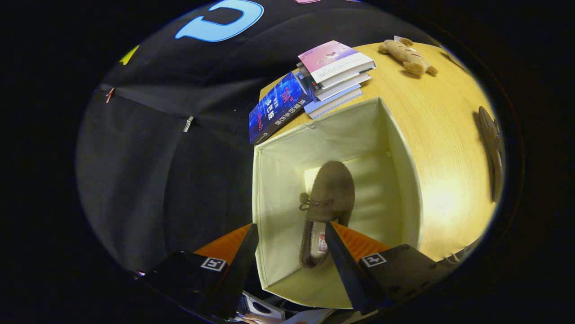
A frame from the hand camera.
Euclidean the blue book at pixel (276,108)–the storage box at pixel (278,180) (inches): 10.8
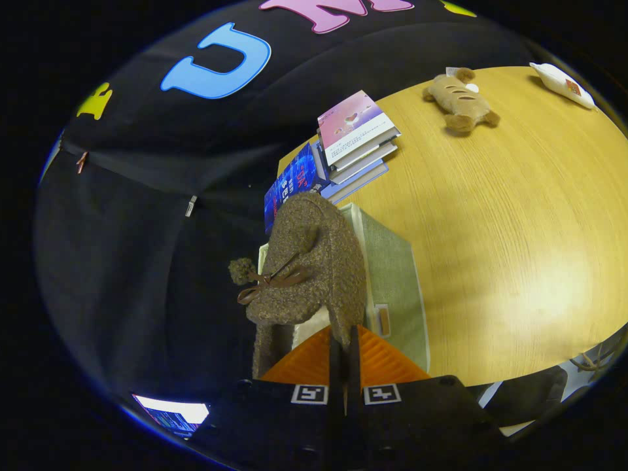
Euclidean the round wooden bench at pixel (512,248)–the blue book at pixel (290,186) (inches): 20.4
